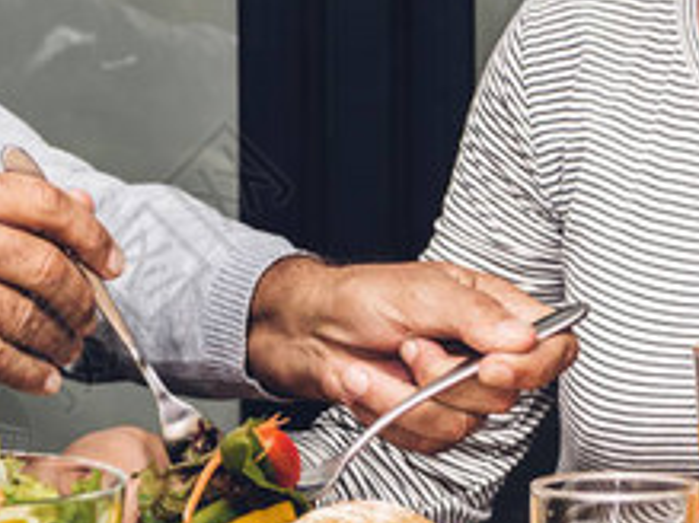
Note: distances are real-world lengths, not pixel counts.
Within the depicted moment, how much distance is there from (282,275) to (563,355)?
298 millimetres

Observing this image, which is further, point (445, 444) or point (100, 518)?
point (445, 444)

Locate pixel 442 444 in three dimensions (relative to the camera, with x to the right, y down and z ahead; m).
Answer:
(0.07, 0.13, 1.76)

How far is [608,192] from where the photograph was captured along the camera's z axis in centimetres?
211

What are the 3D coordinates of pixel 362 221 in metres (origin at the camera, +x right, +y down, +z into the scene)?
(0.01, -0.05, 2.86)

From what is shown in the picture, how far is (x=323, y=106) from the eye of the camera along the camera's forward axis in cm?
287

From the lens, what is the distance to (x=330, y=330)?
71.6 inches

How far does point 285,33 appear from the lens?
9.38 ft

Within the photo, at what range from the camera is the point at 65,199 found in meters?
1.49

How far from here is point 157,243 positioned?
2.03 metres

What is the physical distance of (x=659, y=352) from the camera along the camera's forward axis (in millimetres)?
2048

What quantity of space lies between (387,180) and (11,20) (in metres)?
0.51

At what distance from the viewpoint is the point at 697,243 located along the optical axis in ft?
6.72

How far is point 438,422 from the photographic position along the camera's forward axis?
1740 mm

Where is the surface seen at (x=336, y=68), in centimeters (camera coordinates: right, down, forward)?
(-2, -22, 283)

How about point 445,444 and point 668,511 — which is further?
point 445,444

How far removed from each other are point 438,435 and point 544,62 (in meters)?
0.55

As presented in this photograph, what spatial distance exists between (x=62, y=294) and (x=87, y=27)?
1505mm

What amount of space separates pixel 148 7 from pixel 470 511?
3.31ft

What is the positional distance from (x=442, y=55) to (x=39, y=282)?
4.56ft
